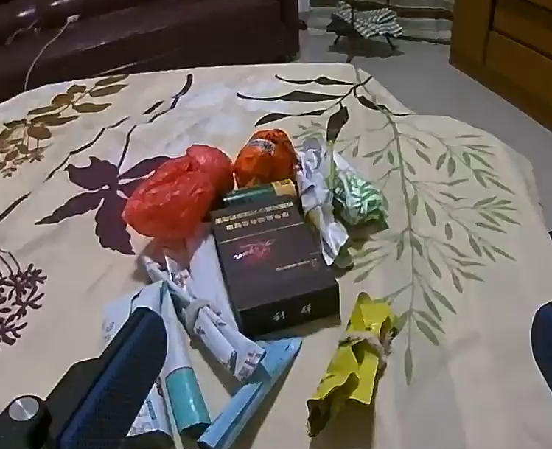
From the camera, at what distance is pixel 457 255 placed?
0.269 metres

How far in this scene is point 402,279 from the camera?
0.260m

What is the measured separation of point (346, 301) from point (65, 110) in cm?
45.6

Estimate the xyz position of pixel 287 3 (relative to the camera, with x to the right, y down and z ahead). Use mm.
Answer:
(28, -1070, 2023)

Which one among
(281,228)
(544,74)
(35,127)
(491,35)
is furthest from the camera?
(491,35)

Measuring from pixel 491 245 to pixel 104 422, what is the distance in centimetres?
25.8

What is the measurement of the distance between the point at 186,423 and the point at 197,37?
1972 millimetres

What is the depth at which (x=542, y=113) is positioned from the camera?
1547mm

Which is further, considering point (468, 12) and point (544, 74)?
point (468, 12)

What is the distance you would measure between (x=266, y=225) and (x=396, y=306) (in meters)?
0.091

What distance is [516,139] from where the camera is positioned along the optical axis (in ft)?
4.936

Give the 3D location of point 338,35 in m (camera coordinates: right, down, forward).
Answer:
(0.346, -1.106, 2.470)

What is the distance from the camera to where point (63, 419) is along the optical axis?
0.075m

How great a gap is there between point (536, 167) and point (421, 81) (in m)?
0.813

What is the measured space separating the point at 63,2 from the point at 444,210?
227.2 cm

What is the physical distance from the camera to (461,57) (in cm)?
199.5

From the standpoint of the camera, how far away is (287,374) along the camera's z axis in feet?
0.721

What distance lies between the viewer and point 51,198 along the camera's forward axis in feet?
1.145

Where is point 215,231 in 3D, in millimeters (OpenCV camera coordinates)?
(-37, 4, 275)

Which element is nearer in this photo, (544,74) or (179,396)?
(179,396)

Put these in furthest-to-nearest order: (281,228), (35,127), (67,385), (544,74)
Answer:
(544,74), (35,127), (281,228), (67,385)

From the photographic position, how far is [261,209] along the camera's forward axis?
286 mm

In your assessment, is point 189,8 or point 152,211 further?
point 189,8
